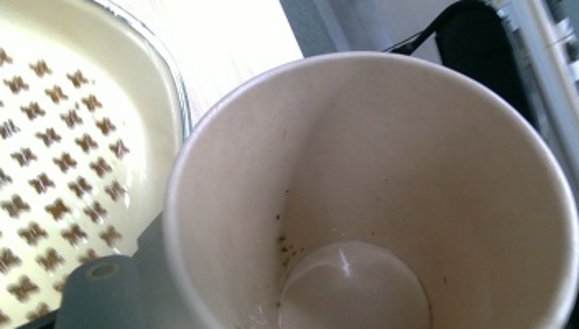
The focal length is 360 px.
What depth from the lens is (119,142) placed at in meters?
0.160

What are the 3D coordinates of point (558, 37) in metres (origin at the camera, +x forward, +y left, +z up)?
(1.101, -0.870, 0.412)

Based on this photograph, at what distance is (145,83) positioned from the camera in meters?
0.158

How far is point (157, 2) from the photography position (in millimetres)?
316

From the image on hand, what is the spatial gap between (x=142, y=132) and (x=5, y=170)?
0.049m

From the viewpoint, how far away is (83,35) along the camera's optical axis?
15.1 centimetres

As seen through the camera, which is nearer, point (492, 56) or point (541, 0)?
point (492, 56)

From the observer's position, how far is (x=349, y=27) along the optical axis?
1.735 m

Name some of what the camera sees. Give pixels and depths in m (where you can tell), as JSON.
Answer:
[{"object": "empty beige paper cup", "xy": [375, 214]}, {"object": "strainer pot", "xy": [38, 140], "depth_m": 0.142}]

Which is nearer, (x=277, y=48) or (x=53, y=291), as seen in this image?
(x=53, y=291)

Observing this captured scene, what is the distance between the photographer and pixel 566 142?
115.1 centimetres

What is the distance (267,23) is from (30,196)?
1.039 feet

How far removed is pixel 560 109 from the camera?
1.125 metres

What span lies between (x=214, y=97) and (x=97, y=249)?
20.4 centimetres

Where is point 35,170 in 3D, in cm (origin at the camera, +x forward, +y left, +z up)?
(13.8, 9.4, -0.2)

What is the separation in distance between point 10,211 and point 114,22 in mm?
80

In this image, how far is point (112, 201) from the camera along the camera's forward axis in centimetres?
15.1

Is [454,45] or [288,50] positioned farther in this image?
[454,45]
